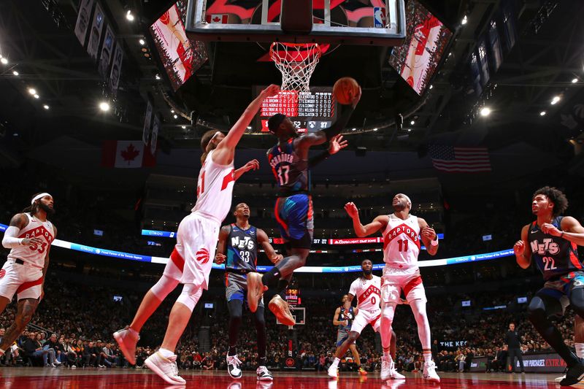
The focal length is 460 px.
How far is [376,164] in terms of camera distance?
1458 inches

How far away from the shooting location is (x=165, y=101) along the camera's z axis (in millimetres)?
20484

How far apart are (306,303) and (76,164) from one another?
68.0ft

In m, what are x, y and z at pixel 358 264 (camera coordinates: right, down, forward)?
(5.40, 5.66, 37.28)

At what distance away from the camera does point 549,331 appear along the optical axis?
515 cm

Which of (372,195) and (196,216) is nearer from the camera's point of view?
(196,216)

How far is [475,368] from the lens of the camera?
2127cm

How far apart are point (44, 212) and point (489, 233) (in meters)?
33.6

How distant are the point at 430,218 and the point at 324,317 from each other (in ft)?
37.1

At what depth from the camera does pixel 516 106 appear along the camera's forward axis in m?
23.7

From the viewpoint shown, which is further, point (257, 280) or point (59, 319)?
point (59, 319)

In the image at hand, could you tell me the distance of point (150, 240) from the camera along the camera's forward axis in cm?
3747

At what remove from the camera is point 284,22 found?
21.3 feet

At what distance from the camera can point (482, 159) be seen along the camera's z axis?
23672 millimetres

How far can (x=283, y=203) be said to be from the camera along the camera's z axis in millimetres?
5086

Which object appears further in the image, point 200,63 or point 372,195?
point 372,195

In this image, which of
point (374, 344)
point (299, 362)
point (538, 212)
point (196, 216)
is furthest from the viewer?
point (374, 344)

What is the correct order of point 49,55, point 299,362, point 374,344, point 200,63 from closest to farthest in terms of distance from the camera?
point 200,63 < point 49,55 < point 299,362 < point 374,344

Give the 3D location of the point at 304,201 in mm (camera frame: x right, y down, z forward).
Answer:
(140, 72, 5039)

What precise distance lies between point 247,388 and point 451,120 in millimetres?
20851

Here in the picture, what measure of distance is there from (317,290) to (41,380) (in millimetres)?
34888

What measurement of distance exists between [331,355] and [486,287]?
15294mm

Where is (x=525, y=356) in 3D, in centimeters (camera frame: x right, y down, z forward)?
(881, 610, 1738)
